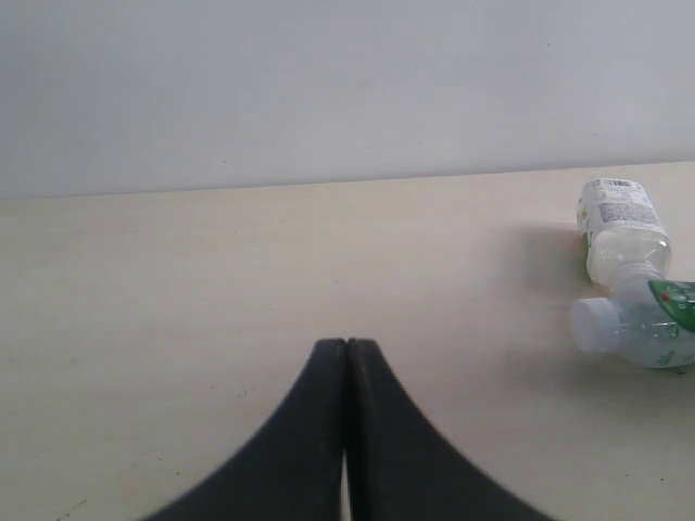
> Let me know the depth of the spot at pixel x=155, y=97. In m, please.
0.624
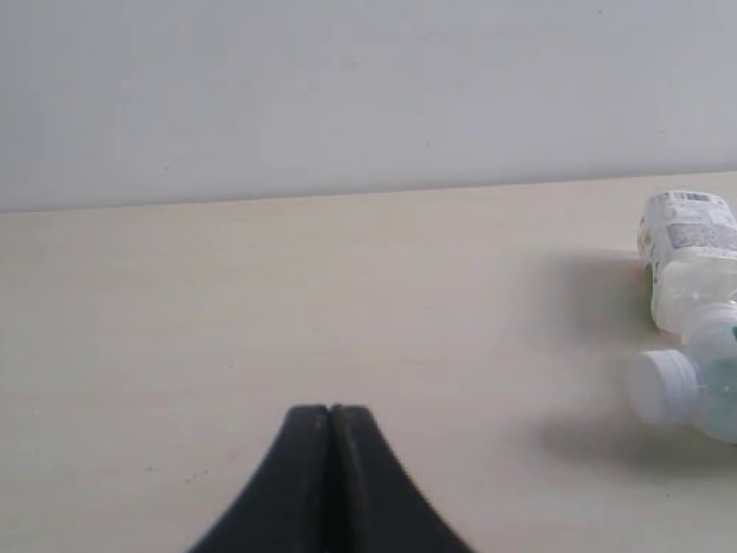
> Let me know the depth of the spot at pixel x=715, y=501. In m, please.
0.380
